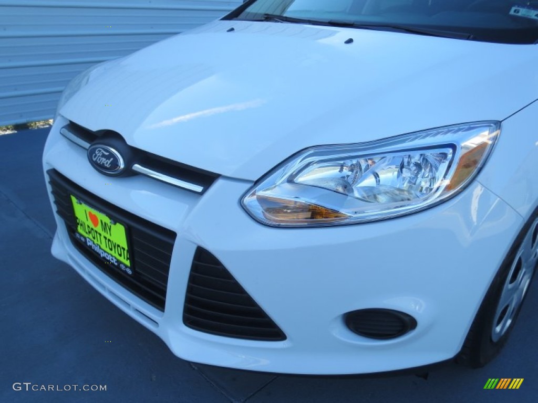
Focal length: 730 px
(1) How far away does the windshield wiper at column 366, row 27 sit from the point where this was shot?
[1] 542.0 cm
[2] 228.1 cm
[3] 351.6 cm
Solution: 2
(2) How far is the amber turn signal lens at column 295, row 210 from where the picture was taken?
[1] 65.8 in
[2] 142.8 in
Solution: 1
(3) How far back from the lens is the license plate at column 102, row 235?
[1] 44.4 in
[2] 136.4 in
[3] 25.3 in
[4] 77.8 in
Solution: 4
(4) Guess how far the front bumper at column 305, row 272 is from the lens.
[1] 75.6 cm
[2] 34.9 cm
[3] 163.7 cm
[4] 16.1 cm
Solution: 3
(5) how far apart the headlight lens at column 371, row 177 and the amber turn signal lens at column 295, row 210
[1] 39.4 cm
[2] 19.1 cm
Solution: 2
